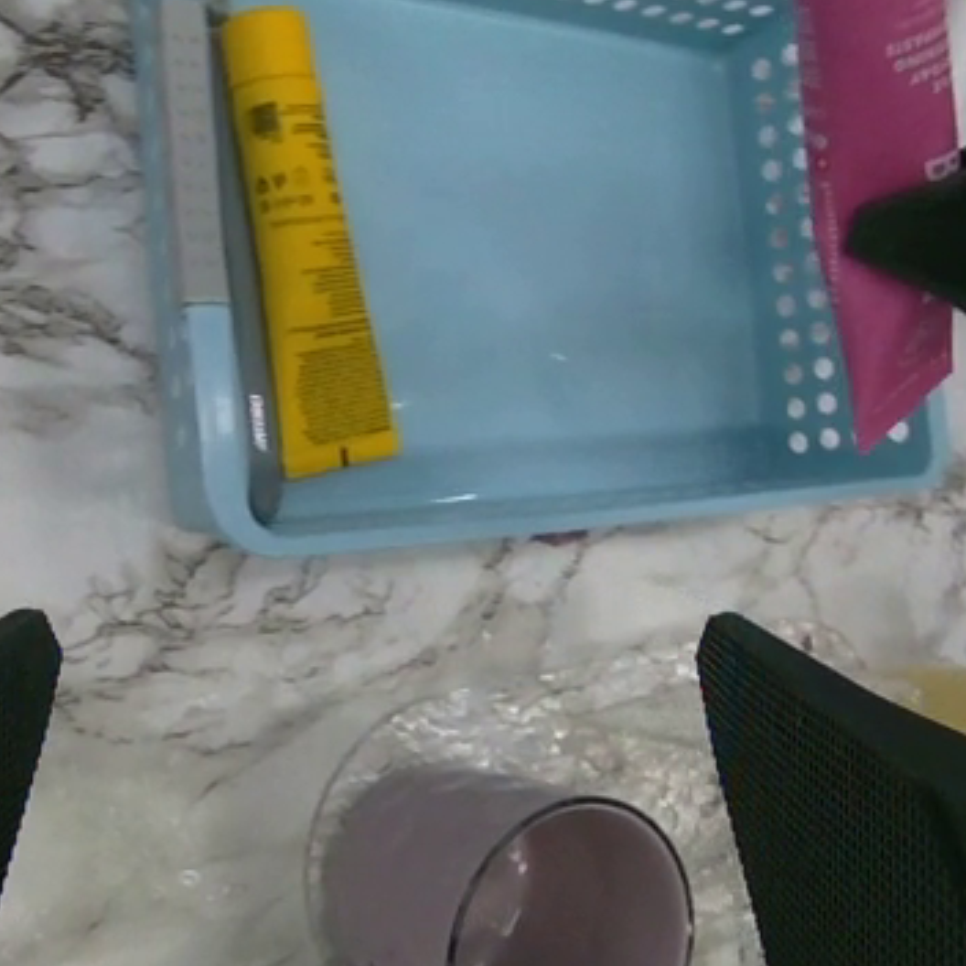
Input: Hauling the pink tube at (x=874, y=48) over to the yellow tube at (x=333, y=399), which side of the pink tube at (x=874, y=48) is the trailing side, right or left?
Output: right
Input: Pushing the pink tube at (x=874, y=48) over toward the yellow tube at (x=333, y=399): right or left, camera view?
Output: left
